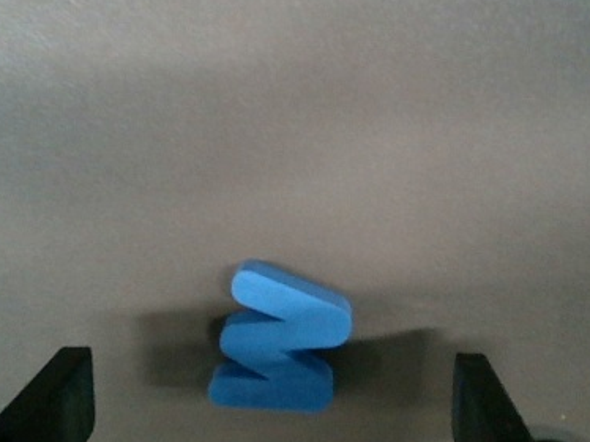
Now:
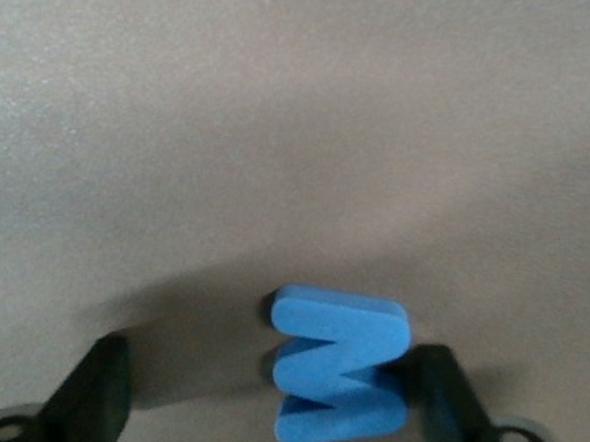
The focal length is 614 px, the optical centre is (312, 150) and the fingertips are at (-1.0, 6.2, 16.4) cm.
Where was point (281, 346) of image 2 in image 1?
[233, 314]
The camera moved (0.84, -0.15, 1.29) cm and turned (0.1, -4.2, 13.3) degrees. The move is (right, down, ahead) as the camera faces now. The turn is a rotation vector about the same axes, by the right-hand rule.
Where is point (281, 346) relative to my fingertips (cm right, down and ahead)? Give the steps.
In image 1: (233, 314)
Lens distortion: small
Without the rotation = (233, 314) rotated by (-0.1, 4.2, -13.3) degrees = (318, 323)
Parallax in x = 318 − 281 = 37 px
Pixels from centre = 318 − 312 = 6 px
Depth = (focal length × move right − pixels from centre × move ahead) ÷ parallax = (614 × 0.84 − 6 × 1.29) ÷ 37 = (515.76 − 7.74) ÷ 37 = 508.02 ÷ 37 = 13.7 cm
Right of the camera = (x − centre x) × depth ÷ focal length = (281 − 312) × 13.7 ÷ 614 = -0.7 cm
Down from the camera = (y − centre y) × depth ÷ focal length = (346 − 150) × 13.7 ÷ 614 = 4.4 cm
Offset = (right, down, depth) − fingertips = (-0.7, 4.4, 13.7) − (-1.0, 6.2, 16.4) = (0.3, -1.8, -2.7) cm
Between the fingers? no
